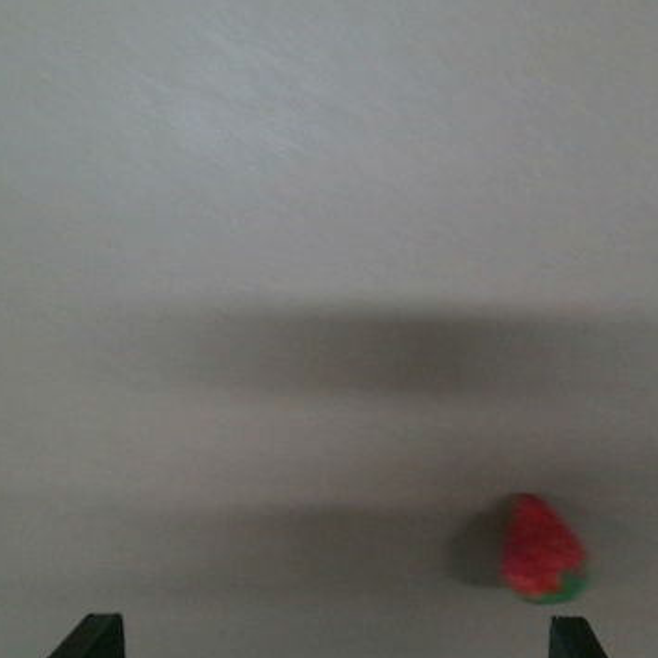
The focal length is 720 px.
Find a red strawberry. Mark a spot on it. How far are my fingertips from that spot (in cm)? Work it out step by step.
Where the fingertips would meet: pixel (338, 631), depth ≈ 16.4 cm
Red strawberry: pixel (540, 555), depth ≈ 25.6 cm
Forward = object depth − fingertip depth = 25.6 − 16.4 = 9.2 cm
Right of the fingertips ≈ 6.6 cm
Down from the fingertips ≈ 0.7 cm
Total distance = √(forward² + right² + down²) = √(9.2² + 6.6² + 0.7²) = 11.3 cm
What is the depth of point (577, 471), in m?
0.274
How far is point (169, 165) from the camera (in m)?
0.245
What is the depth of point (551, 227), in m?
0.256
